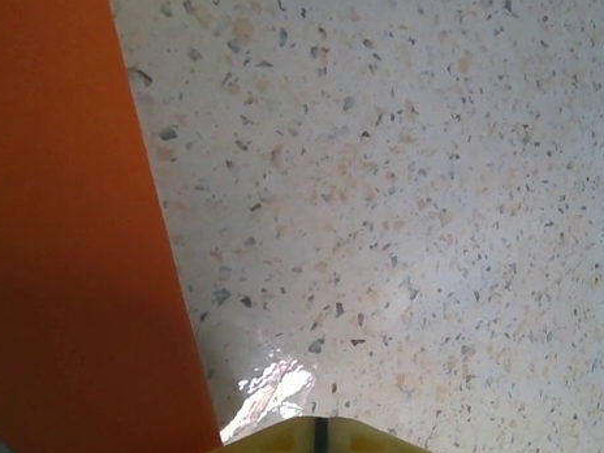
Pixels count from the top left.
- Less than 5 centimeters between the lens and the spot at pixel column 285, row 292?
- No.
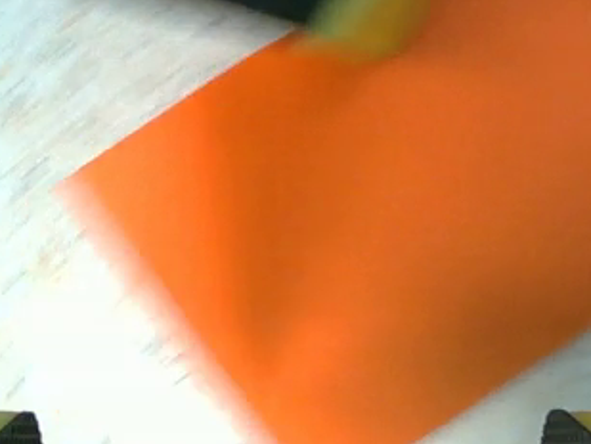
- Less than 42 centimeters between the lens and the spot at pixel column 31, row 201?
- Yes.
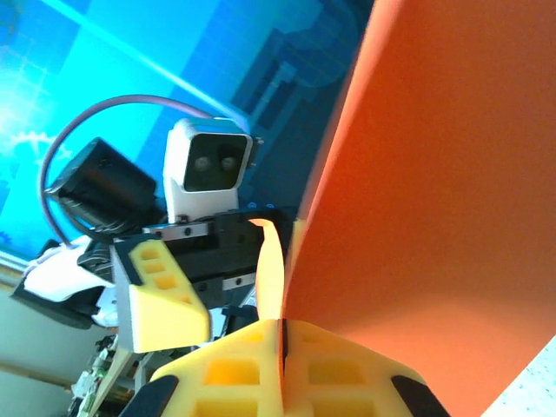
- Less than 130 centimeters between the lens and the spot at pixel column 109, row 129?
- Yes.
